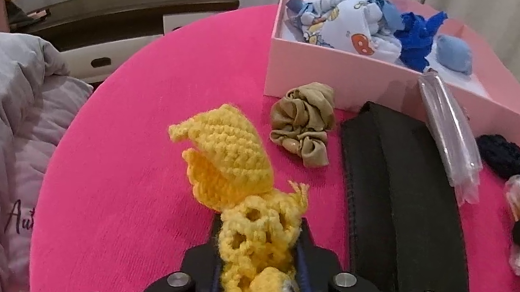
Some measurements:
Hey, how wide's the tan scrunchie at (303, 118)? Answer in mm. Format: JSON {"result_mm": 39}
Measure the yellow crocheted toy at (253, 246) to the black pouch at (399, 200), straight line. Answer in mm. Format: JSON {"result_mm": 76}
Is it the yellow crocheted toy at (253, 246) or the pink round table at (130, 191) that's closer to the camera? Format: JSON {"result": "yellow crocheted toy"}
